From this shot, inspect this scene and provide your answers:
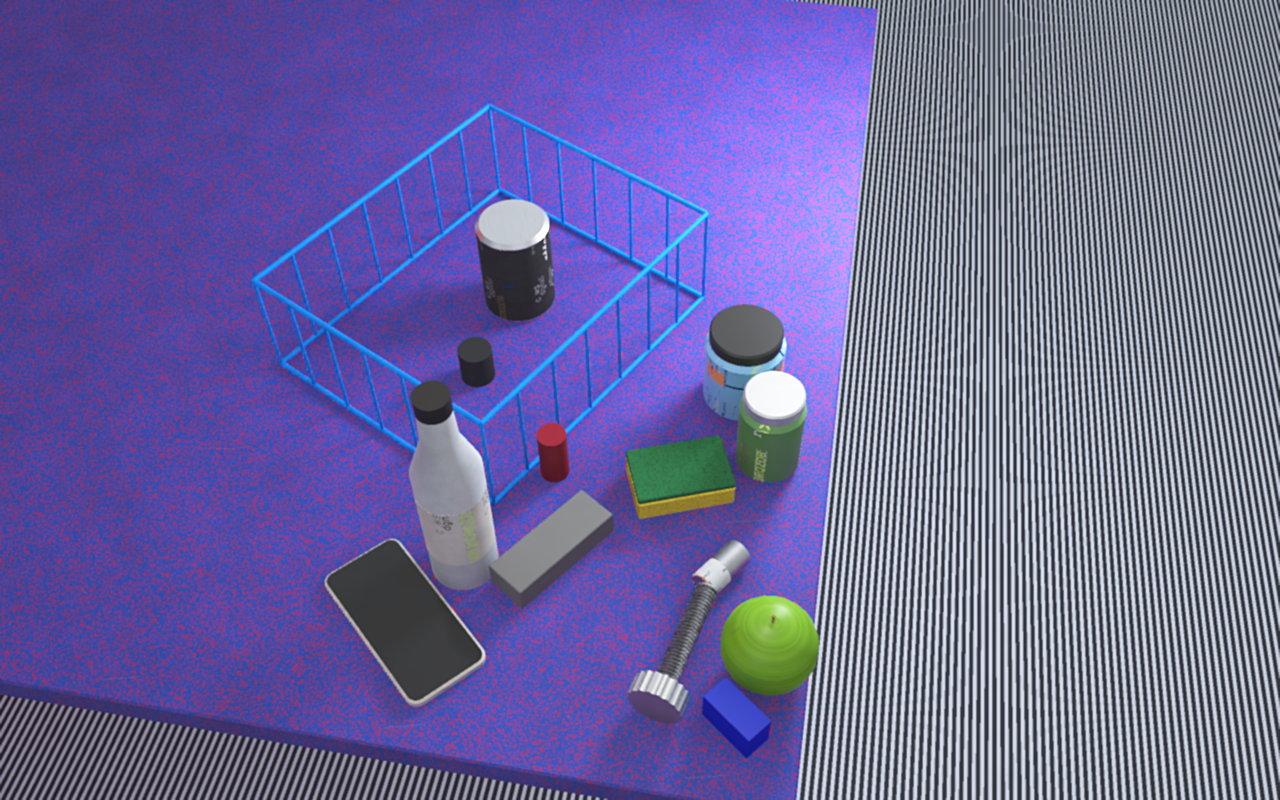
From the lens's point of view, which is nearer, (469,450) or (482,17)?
(469,450)

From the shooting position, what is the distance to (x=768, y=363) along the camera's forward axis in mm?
1171

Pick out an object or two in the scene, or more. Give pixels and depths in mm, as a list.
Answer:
- phone (405, 622): 1078 mm
- bottle (450, 493): 1000 mm

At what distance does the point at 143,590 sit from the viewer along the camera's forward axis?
3.641 feet

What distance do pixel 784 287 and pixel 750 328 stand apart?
7.23 inches

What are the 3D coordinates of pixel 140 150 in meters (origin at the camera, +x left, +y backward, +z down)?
(0.596, -1.500, -0.298)

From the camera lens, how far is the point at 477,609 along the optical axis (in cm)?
109.5

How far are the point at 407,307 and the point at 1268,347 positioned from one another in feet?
5.612

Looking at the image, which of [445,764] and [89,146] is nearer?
[445,764]

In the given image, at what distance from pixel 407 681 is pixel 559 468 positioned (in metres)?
0.242

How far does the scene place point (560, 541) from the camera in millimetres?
1107

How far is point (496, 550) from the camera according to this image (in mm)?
1111

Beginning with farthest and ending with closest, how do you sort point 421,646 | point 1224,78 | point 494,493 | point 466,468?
point 1224,78, point 494,493, point 421,646, point 466,468

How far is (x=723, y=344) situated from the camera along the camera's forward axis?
1.165 metres

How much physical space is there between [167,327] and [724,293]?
0.586 m

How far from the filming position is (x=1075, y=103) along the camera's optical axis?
9.117ft

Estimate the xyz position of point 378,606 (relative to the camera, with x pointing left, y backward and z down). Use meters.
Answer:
(0.227, -1.088, 0.179)

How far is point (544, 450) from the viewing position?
114.6cm
